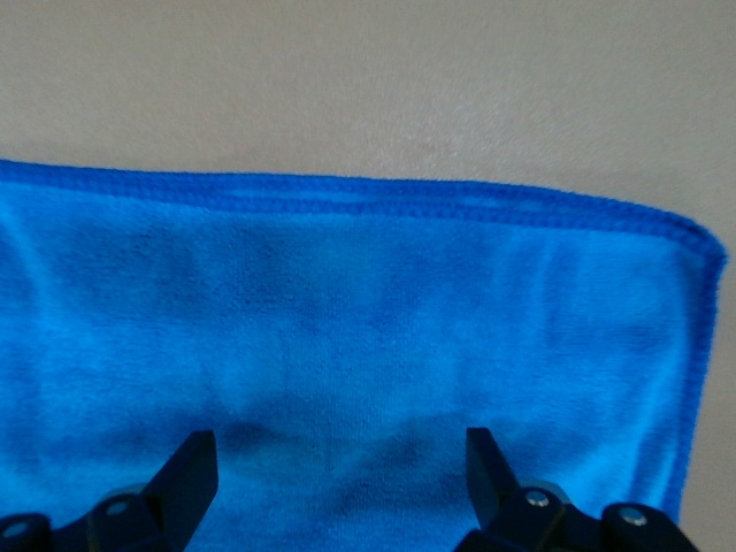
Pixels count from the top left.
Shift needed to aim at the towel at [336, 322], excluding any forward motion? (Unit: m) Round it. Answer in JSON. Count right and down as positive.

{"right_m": 0.00, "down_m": -0.05}

